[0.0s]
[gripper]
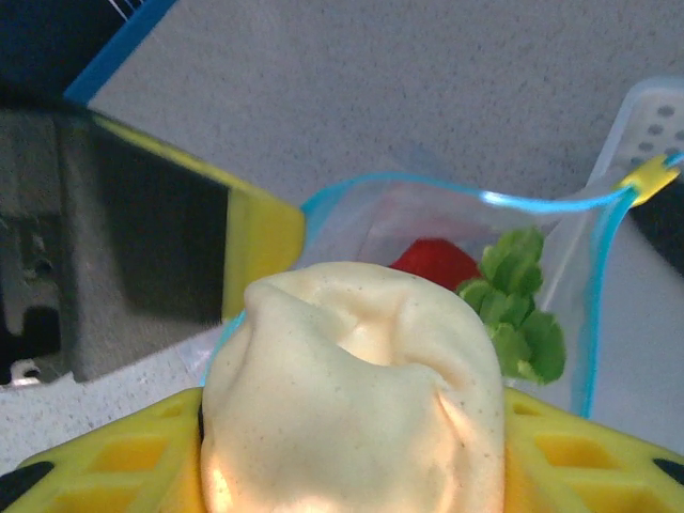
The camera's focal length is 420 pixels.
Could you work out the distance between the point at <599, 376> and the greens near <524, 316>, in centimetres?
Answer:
~13.6 cm
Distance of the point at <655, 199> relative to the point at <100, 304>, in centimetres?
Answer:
~31.0 cm
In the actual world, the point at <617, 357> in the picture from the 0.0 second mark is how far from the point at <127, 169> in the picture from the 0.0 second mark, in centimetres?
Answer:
~28.8 cm
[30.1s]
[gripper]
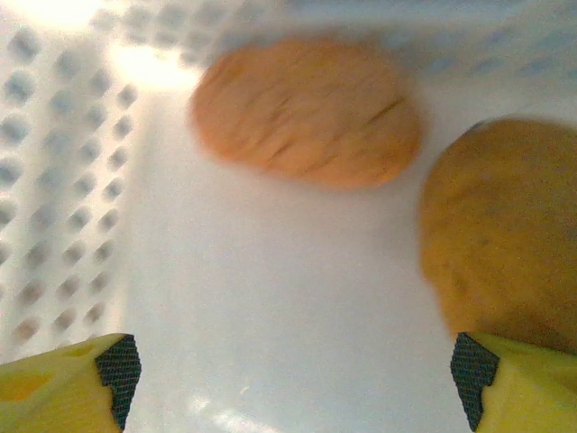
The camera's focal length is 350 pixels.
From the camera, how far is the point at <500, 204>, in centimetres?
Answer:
~9.0 cm
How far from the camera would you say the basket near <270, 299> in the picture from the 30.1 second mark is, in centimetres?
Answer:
~16.1 cm
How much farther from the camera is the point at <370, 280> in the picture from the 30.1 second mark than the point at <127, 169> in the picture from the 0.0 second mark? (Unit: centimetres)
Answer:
6.3 cm
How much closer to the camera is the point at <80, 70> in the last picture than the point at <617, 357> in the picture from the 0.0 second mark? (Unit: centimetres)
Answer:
11.9 cm
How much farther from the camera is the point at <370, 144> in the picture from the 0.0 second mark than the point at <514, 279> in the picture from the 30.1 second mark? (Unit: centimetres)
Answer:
29.5 cm
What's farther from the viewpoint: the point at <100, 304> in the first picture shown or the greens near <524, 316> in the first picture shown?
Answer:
The greens near <524, 316> in the first picture shown
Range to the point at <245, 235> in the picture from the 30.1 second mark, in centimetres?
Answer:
~16.7 cm
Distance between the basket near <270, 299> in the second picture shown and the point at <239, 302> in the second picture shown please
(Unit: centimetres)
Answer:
~1.6 cm
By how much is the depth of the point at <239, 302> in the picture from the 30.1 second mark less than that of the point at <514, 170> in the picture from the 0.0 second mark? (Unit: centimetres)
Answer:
16.4 cm
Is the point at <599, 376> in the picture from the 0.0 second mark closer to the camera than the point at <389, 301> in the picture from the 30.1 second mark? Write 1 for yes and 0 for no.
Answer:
0
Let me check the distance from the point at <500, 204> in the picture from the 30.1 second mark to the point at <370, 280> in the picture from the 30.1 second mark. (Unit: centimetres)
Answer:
~6.8 cm
